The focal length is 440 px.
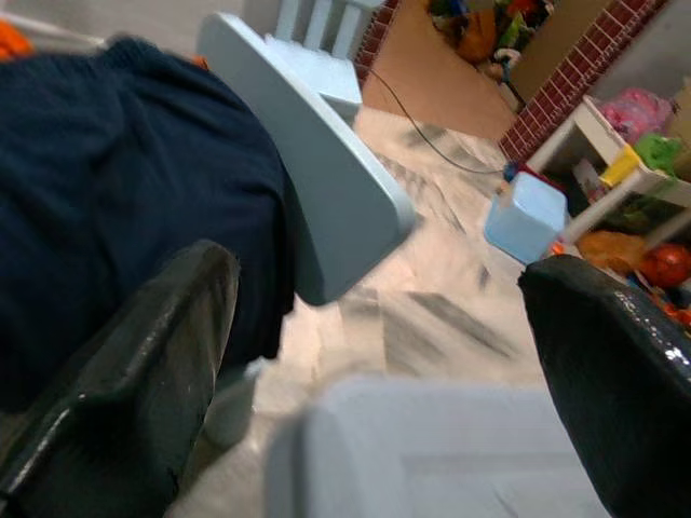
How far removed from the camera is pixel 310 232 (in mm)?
486

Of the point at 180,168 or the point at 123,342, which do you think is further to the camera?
the point at 180,168

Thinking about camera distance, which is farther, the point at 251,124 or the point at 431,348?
the point at 431,348

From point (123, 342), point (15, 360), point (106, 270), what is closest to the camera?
point (123, 342)

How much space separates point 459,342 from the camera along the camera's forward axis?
3.911 feet

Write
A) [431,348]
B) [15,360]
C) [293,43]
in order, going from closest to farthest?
[15,360] < [431,348] < [293,43]

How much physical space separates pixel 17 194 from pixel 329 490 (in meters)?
0.260

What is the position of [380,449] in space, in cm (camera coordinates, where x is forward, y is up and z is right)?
(14.3, -6.4, 1.1)

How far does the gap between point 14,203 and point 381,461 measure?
26.5 cm

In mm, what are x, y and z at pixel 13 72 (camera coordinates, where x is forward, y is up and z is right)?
(348, 146, -267)

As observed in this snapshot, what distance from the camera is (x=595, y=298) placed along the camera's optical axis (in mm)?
74

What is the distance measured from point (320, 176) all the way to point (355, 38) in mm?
1070

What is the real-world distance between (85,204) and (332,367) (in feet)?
2.563

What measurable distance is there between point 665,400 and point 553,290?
0.095 ft

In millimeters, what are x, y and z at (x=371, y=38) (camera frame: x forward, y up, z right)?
(1392, 694, 83)

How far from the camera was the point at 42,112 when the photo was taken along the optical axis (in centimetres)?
31.7

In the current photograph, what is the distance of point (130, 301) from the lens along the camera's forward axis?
7.0cm

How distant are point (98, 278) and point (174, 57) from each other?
28.4cm

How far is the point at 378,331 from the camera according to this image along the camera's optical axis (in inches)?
43.89

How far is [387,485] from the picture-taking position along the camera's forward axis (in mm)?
137

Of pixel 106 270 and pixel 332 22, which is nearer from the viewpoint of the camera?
pixel 106 270

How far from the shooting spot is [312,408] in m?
0.146

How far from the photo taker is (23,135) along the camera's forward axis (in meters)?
0.294
